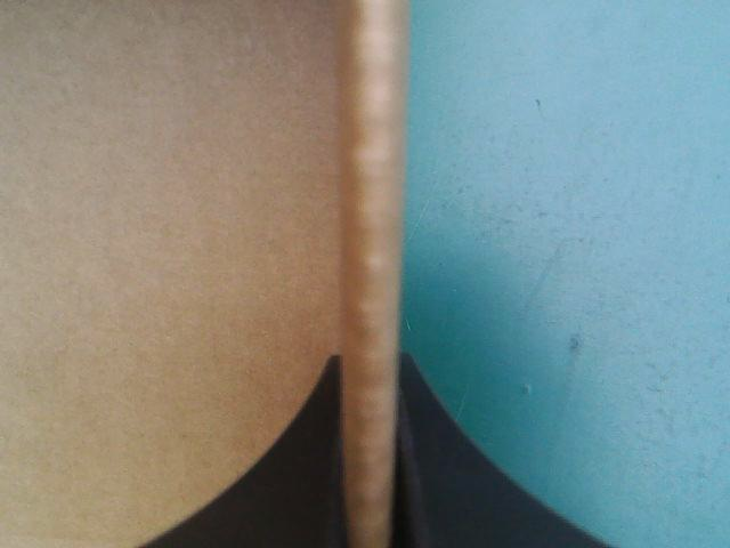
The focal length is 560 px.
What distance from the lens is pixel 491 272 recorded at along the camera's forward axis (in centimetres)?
33.8

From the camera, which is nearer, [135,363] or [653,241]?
[135,363]

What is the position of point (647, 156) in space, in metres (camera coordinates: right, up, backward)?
(0.162, 0.052, -0.324)

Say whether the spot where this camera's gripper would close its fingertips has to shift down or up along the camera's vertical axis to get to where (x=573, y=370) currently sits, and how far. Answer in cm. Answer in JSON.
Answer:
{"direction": "down", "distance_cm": 3.6}

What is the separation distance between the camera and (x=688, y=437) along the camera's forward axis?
297mm

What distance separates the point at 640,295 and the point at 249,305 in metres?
0.242

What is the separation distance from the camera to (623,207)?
1.061 ft

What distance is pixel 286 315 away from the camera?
0.159 meters

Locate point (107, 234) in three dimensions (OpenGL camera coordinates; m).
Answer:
(-0.070, 0.004, -0.156)

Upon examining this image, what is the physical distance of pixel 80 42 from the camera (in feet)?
0.480

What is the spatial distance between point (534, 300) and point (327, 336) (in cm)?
20.0

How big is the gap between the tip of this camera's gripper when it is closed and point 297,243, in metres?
0.050

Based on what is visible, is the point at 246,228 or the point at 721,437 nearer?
the point at 246,228

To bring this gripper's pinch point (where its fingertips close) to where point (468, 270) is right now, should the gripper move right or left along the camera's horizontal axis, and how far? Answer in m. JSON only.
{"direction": "right", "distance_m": 0.062}

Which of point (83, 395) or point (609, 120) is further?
point (609, 120)

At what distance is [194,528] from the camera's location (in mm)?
63

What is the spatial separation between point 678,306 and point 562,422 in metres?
0.089

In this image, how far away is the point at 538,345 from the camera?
1.062ft

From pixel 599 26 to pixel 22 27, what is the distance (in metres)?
0.312

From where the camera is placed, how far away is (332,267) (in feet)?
0.513

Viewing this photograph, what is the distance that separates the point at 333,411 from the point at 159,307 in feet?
0.280

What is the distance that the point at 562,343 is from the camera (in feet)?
1.052

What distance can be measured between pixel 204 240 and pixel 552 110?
258mm

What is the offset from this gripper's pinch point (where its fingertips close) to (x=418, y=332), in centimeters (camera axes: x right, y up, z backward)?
(3.2, -2.0, -22.1)

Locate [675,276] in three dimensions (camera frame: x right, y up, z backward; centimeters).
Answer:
(17.0, -1.6, -31.0)
